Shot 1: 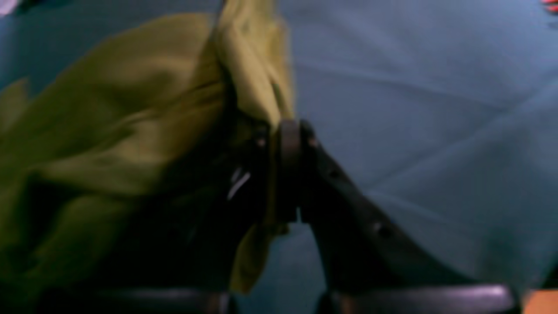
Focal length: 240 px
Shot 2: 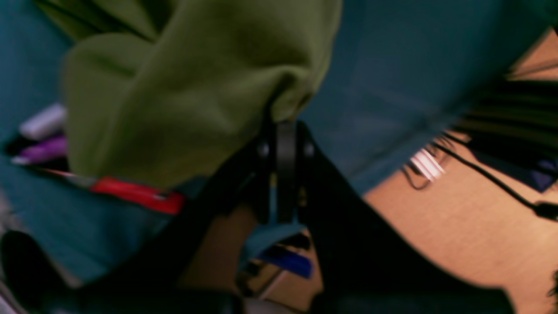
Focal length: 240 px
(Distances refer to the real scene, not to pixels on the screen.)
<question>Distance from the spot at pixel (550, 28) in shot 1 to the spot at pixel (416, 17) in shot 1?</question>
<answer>19.5 cm</answer>
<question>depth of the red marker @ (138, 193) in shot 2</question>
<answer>19.2 cm</answer>
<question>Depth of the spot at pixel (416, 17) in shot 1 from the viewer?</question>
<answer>29.0 cm</answer>
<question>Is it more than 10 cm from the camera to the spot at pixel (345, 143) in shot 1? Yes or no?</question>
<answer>yes</answer>
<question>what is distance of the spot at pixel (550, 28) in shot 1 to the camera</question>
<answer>30.7 cm</answer>
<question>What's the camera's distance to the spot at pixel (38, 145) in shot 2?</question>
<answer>19.3 cm</answer>
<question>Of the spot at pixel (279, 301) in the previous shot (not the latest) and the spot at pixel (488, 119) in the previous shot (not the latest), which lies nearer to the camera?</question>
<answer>the spot at pixel (279, 301) in the previous shot (not the latest)</answer>
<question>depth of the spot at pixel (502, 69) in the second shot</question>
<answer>16.2 cm</answer>
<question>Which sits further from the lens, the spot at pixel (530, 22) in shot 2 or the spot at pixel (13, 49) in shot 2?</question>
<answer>the spot at pixel (13, 49) in shot 2</answer>
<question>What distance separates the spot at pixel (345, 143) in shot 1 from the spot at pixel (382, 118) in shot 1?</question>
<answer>5.1 cm</answer>
